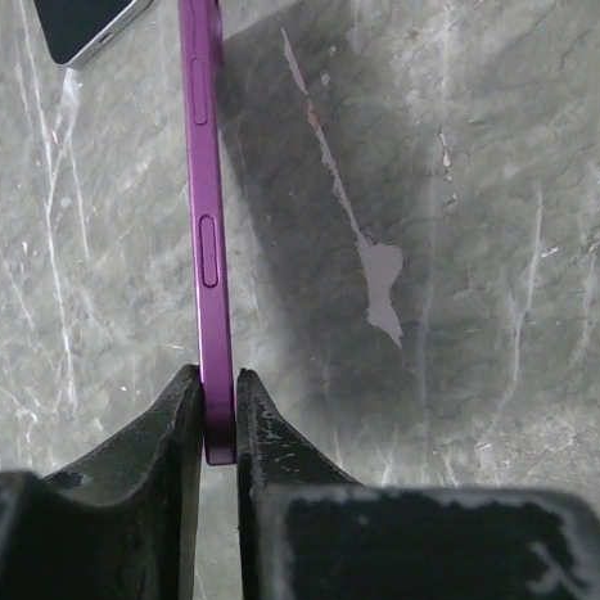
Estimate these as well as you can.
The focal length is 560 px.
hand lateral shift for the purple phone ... left by 3 millimetres
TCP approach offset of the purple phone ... 8 millimetres
